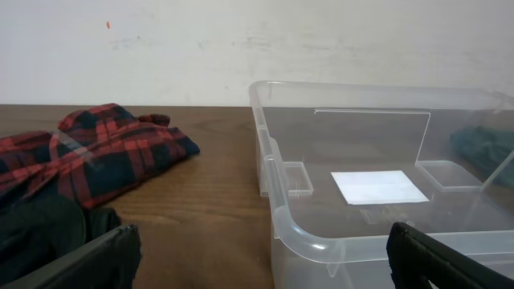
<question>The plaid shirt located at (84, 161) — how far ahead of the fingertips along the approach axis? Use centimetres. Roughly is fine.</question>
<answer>21</answer>
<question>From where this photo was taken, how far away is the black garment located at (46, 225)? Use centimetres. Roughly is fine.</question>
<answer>24</answer>
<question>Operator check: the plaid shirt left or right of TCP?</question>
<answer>left</answer>
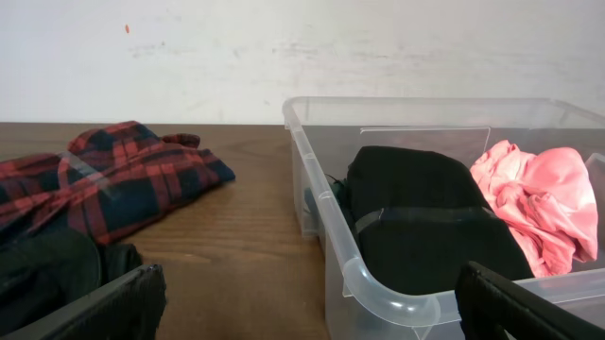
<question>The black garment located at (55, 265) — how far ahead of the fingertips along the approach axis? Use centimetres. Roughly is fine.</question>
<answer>11</answer>
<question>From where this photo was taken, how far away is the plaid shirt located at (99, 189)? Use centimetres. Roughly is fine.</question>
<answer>33</answer>
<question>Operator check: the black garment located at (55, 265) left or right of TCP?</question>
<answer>left</answer>
